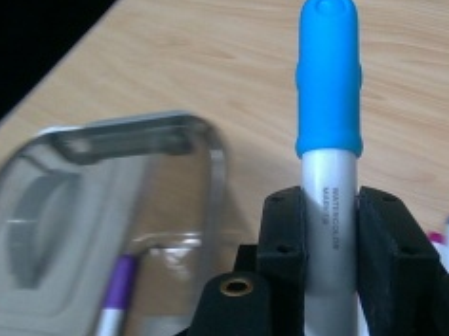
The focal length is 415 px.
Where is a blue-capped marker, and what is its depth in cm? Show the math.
Position in the image: (329, 120)
Opposite edges: (296, 72), (360, 72)
Span in the image = 360 - 296 = 64 px
Actual span: about 1.6 cm
Distance = focal length * actual span / span in the image = 415 * 1.6 / 64 = 10.4 cm
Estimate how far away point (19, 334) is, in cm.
35.3
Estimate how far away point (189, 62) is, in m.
0.47
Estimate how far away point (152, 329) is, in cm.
33.1
